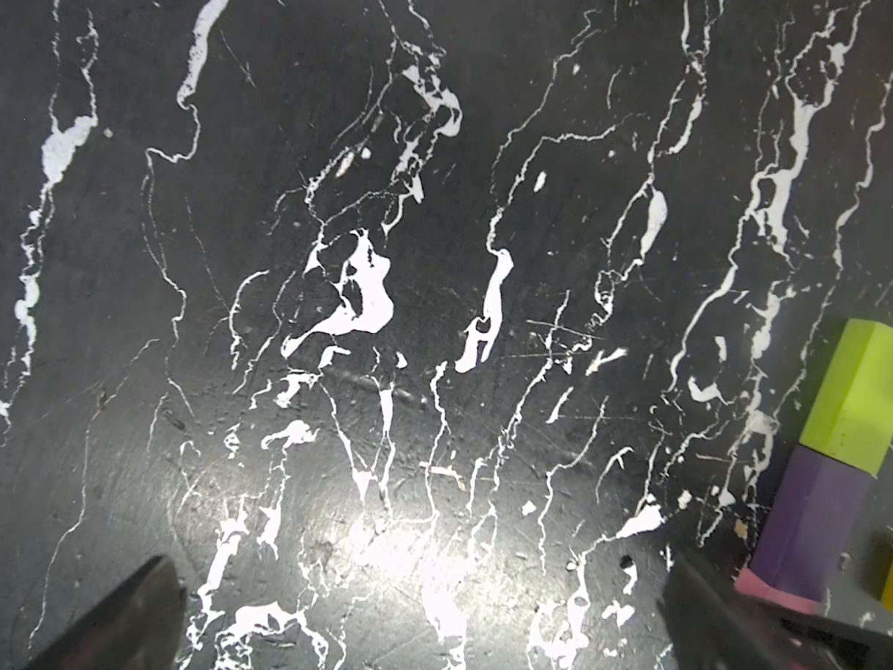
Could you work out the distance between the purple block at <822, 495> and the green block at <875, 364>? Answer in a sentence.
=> It comes to 6.0 centimetres.
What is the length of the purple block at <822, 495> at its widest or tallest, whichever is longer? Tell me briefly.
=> Around 6.0 centimetres long.
